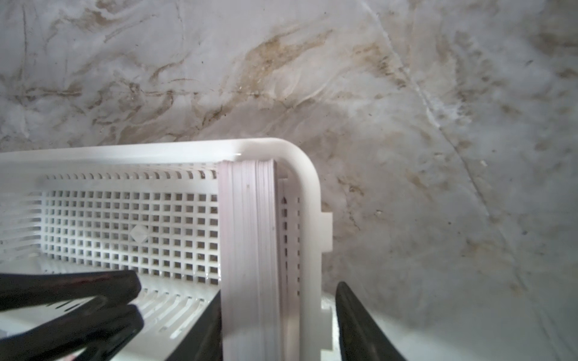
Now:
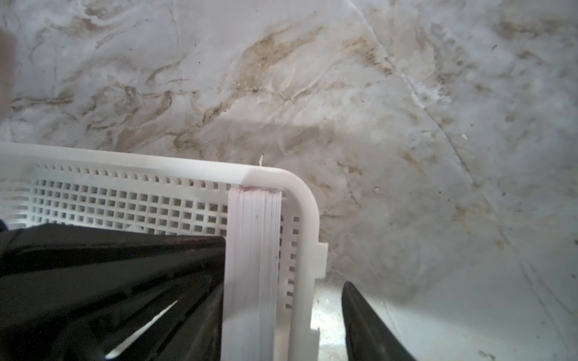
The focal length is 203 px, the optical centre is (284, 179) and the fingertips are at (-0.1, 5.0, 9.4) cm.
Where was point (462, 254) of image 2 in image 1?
[469, 294]
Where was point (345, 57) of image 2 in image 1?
[355, 64]
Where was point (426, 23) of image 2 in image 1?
[450, 30]
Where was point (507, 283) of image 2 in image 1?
[519, 333]
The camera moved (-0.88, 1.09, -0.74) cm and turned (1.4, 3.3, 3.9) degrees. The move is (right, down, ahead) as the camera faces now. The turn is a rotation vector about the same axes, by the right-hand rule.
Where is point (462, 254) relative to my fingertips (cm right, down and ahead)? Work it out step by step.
Match in image 1: (469, 294)
Lens distortion: small
With the camera's turn undone = (469, 294) rotated by (-1.4, -3.3, -3.9) degrees = (458, 283)
Disparity in y = 283 - 254 = 29 px
Pixels from centre = 283 - 179 = 104 px
Depth = (focal length * move down - pixels from centre * move ahead) / disparity = (203 * 1.09 - 104 * (-0.74)) / 29 = (221.27 - (-76.96)) / 29 = 298.23 / 29 = 10.3 cm
Right of the camera ≈ 9.0 cm
Down from the camera ≈ 3.6 cm
Offset = (right, down, depth) - fingertips = (9.0, 3.6, 10.3) - (-0.1, 5.0, 9.4) = (9.1, -1.4, 0.9) cm
Would closing now pinch that exact spot? no
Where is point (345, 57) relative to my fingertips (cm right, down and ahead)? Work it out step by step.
Match in image 1: (355, 64)
Lens distortion: small
With the camera's turn undone = (355, 64) rotated by (-1.4, -3.3, -3.9) degrees = (334, 68)
Disparity in x = 334 - 345 = -11 px
Pixels from centre = 334 - 284 = 50 px
Depth = (focal length * move right - pixels from centre * move ahead) / disparity = (203 * (-0.88) - 50 * (-0.74)) / (-11) = (-178.64 - (-37)) / (-11) = -141.64 / (-11) = 12.9 cm
Right of the camera ≈ 3.9 cm
Down from the camera ≈ -7.3 cm
Offset = (right, down, depth) - fingertips = (3.9, -7.3, 12.9) - (-0.1, 5.0, 9.4) = (4.0, -12.3, 3.5) cm
Would closing now pinch that exact spot? no
